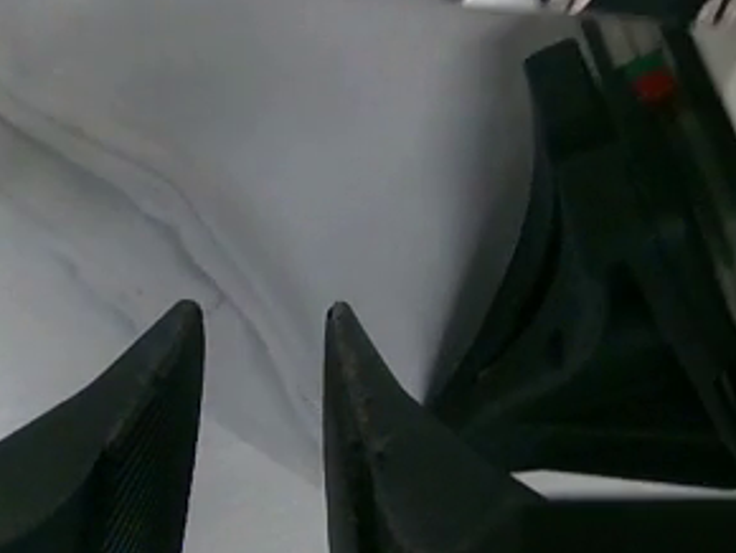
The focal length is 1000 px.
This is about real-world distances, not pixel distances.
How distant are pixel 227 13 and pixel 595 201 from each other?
0.326 feet

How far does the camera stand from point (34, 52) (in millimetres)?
201

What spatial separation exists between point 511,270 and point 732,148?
77 millimetres

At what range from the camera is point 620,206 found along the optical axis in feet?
0.53

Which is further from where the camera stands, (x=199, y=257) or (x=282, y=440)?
(x=282, y=440)

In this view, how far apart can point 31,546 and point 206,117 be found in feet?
0.56

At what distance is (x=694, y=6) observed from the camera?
13.1 centimetres

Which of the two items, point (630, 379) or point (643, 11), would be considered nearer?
point (643, 11)

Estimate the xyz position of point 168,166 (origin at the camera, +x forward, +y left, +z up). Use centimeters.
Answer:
(22.2, 4.5, 2.5)

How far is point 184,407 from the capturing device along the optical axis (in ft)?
0.43

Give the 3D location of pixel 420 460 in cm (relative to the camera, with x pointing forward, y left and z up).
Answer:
(9.0, -0.4, -1.6)

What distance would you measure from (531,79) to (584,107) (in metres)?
0.01

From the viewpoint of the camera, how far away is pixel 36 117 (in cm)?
20.5

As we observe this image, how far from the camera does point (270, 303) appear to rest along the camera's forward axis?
24.2cm

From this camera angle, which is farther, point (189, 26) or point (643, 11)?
point (189, 26)

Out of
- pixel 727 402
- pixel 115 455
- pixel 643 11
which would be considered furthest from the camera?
pixel 727 402

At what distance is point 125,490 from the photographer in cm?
9.1

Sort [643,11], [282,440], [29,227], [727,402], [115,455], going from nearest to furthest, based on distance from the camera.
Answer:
[115,455] < [643,11] < [727,402] < [29,227] < [282,440]

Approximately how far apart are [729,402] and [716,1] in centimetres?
8.1

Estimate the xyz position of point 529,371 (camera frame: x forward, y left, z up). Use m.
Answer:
(0.212, -0.033, -0.019)

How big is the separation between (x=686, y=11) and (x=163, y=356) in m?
0.08

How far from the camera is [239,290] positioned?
0.24 m

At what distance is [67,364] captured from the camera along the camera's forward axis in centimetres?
22.2
